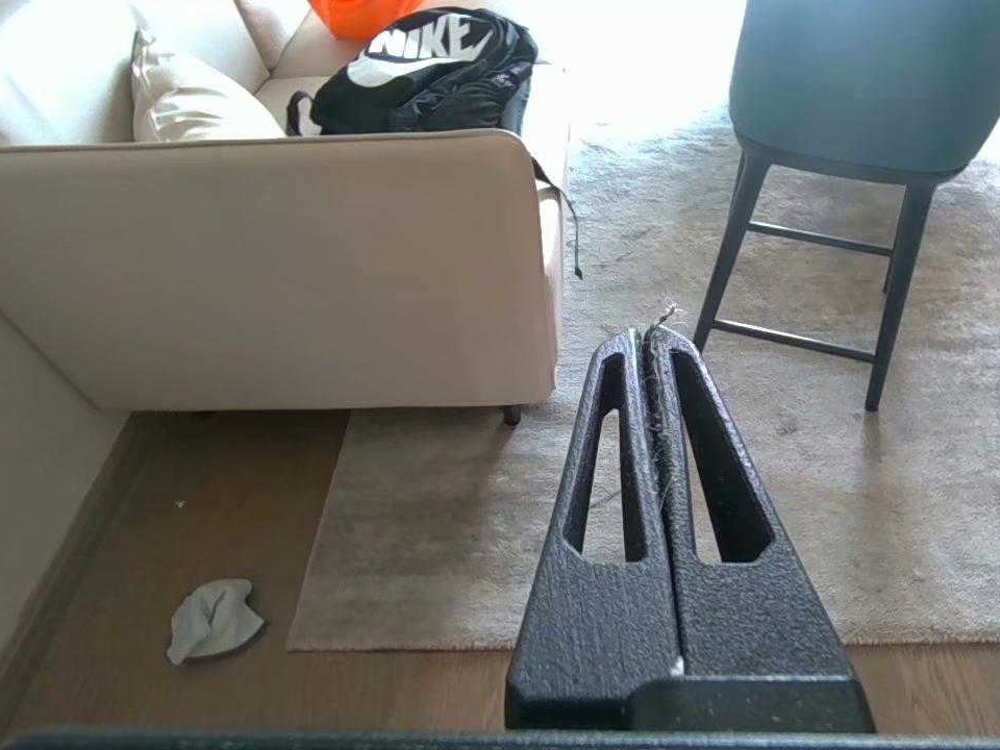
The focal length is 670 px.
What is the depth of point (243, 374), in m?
1.140
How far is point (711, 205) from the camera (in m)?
1.787
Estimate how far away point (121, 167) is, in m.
0.836
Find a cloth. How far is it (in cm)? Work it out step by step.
Pixel: (214, 620)
Edges: (196, 588), (222, 654)
Size in pixels = sqrt((222 - 196)**2 + (654 - 588)**2) = 71 px
Actual size ~ 11.9 cm
Depth = focal length * actual size / size in pixels = 670 * 11.9 / 71 = 112.3 cm
